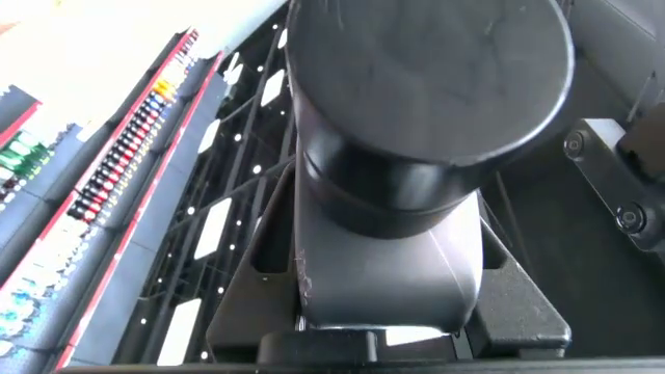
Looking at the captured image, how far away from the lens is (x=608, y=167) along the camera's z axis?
0.197 m

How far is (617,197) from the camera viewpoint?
19.0 cm

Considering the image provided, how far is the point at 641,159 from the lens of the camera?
7.25 inches

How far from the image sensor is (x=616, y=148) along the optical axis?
0.645 feet

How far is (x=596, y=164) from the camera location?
0.205 meters

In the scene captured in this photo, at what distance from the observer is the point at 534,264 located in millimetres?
2529

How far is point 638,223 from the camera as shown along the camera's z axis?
0.176 meters
